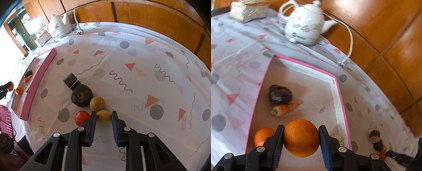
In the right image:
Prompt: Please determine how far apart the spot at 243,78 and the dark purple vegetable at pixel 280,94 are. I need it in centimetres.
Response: About 9.7 centimeters

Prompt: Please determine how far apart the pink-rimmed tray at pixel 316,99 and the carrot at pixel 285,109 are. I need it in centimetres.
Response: About 9.9 centimeters

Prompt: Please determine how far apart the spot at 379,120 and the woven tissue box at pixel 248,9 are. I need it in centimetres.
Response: About 73.1 centimeters

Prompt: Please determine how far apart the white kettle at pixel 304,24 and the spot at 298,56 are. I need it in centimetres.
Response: About 13.7 centimeters

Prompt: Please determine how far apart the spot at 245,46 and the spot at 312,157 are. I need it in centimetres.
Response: About 33.5 centimeters

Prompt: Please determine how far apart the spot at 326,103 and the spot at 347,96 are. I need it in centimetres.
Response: About 11.1 centimeters

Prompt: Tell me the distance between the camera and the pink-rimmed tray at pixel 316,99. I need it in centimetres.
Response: About 26.9 centimeters

